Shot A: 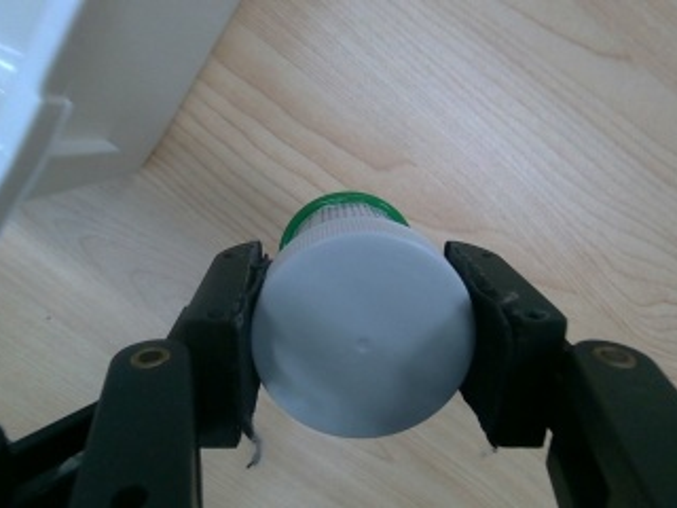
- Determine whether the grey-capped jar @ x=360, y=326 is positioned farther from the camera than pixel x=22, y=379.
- No
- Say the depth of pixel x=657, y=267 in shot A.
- 23.8 cm
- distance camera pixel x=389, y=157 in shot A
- 21.9 cm
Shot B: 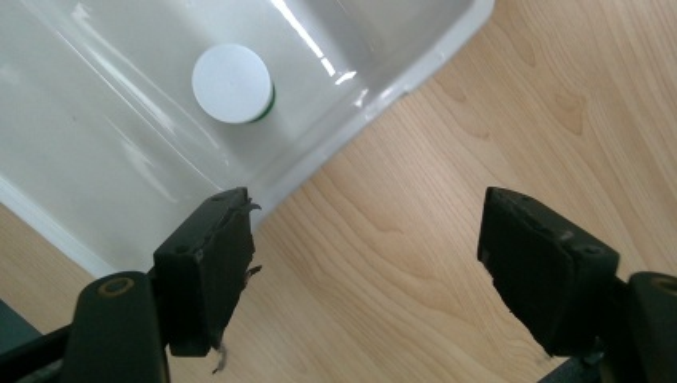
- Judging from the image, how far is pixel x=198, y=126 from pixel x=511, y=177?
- 23.4 cm
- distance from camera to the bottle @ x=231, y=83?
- 18.0 cm
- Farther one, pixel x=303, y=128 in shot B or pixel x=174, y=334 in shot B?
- Pixel x=303, y=128 in shot B
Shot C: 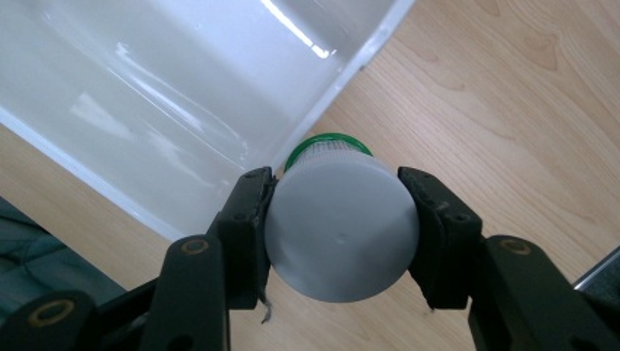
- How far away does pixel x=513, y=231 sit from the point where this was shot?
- 29.3 cm
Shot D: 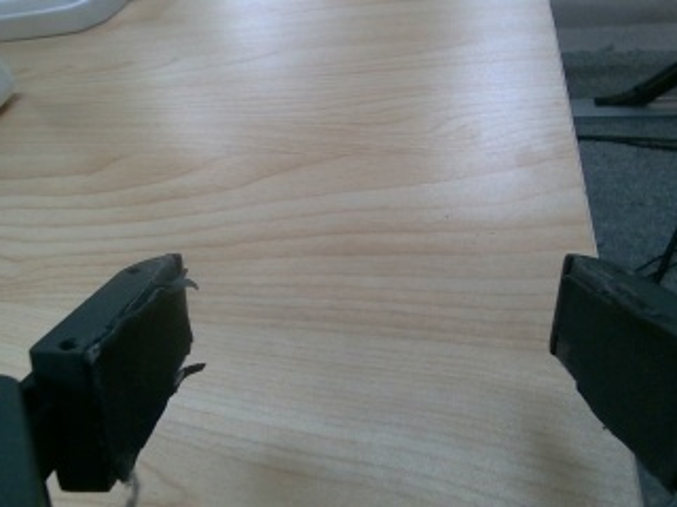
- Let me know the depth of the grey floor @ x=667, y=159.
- 95.6 cm
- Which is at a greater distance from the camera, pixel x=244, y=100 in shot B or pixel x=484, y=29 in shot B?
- Pixel x=484, y=29 in shot B
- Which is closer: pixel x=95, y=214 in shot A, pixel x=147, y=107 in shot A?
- Pixel x=147, y=107 in shot A
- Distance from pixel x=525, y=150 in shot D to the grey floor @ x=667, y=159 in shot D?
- 100.7 cm
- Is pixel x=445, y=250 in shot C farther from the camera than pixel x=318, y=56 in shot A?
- No
